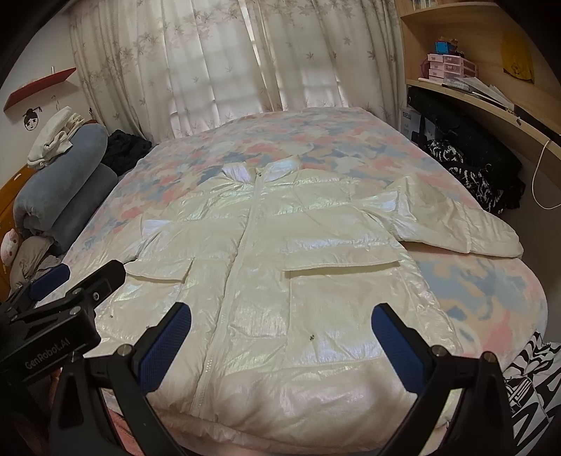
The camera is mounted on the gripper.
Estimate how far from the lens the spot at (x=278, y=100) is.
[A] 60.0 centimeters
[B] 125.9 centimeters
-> B
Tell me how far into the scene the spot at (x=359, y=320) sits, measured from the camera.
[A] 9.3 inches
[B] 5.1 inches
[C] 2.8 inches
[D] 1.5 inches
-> A
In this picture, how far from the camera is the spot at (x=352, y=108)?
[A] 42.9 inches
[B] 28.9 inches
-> A
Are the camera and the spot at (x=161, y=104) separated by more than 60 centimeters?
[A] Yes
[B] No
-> A
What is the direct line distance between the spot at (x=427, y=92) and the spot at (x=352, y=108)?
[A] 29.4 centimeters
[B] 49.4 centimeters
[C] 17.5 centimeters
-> B
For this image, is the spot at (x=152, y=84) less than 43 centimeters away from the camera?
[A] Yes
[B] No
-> B
